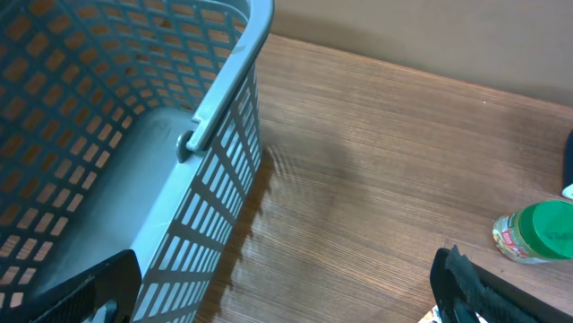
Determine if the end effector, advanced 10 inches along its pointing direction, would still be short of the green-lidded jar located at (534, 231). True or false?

False

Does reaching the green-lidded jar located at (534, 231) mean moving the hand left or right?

right

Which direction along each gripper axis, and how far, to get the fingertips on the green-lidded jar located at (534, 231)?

11.1 inches to the right / 5.7 inches down / 7.5 inches forward

